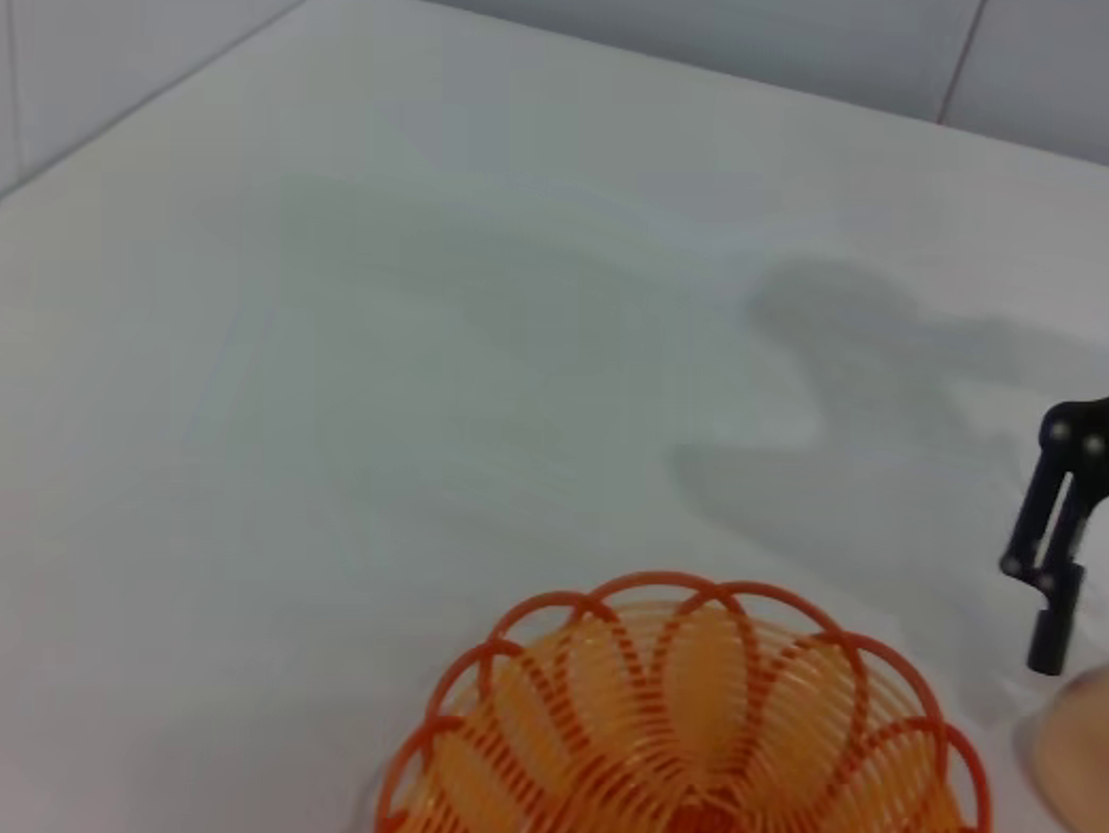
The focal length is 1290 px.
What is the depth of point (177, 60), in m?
0.663
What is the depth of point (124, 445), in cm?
44.1
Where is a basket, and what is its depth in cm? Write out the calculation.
Location: (689, 780)
Edges: (402, 745), (971, 745)
Size in the image = 971 - 402 = 569 px
True size: about 14.2 cm
Distance = focal length * true size / size in the image = 1290 * 14.2 / 569 = 32.2 cm
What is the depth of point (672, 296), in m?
0.574
